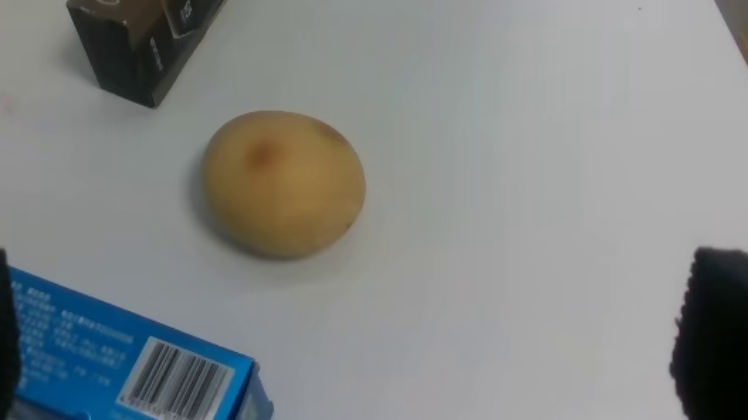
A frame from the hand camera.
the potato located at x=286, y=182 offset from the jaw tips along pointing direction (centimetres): 22.1
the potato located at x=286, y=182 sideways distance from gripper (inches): left 0.8
